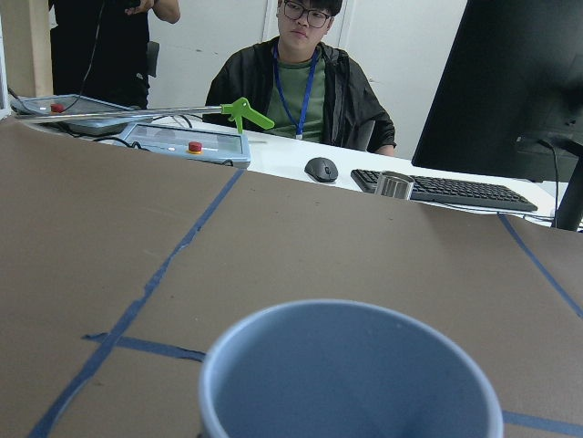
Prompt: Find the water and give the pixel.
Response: Not in frame.

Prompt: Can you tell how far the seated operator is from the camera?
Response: Around 1375mm.

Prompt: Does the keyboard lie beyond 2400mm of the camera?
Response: No.

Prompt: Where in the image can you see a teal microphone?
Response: No teal microphone in this image.

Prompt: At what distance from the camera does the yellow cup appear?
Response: Not in this picture.

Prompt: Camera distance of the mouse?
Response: Around 997mm.

